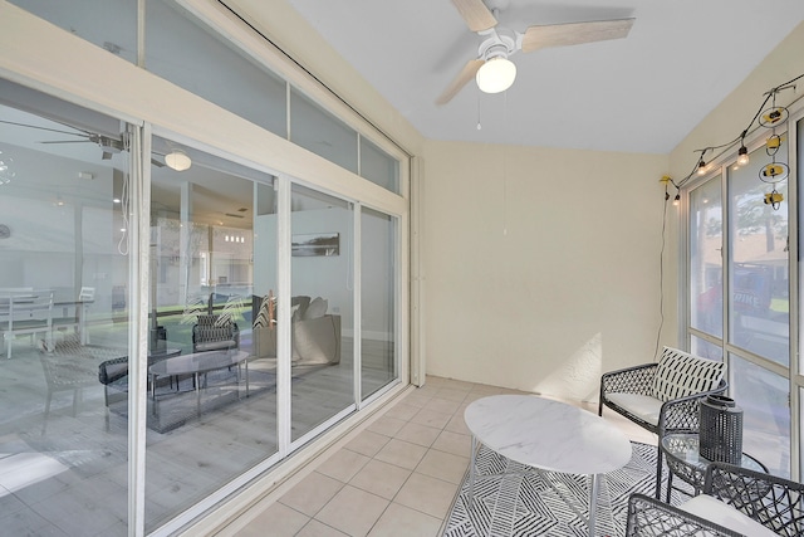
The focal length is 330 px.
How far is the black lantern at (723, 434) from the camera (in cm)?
170.4
